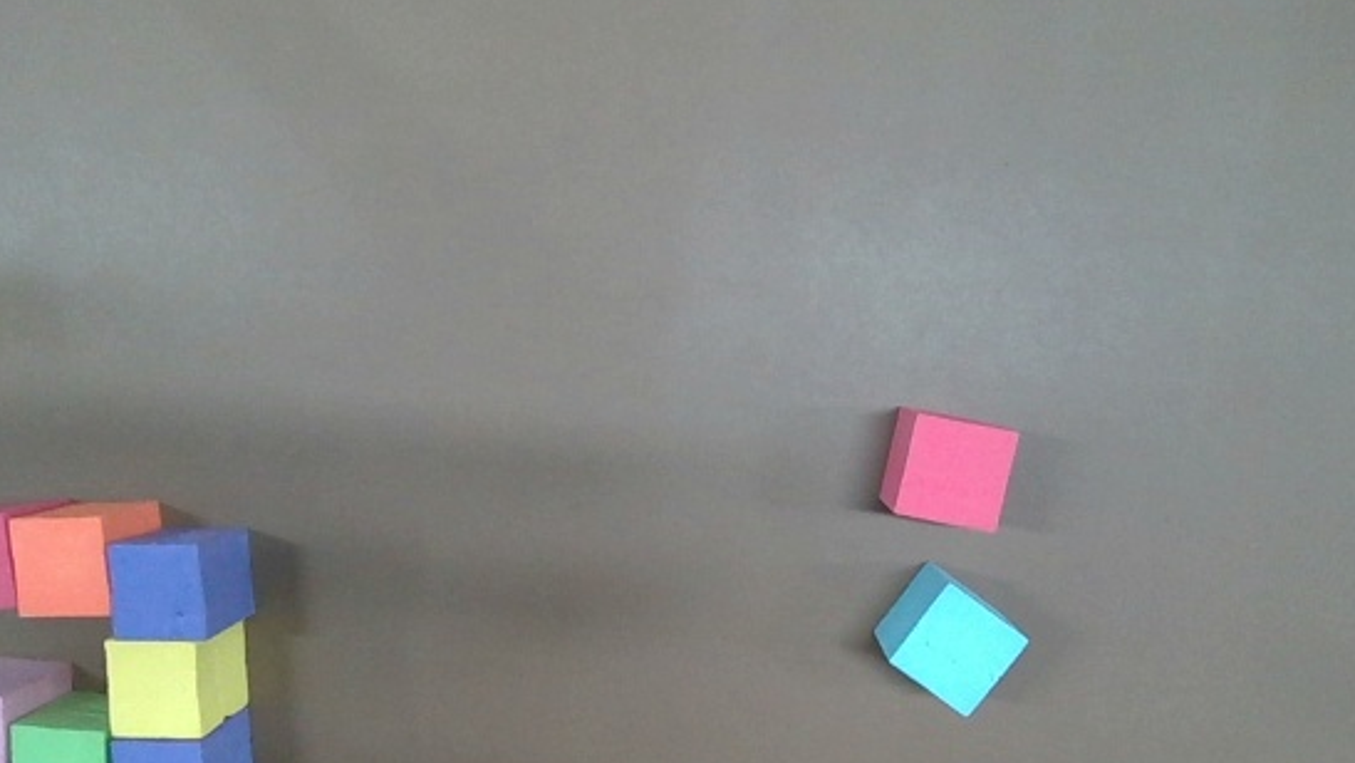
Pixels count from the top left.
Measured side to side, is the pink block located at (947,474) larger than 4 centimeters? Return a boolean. true
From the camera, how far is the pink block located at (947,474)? about 54.2 centimeters
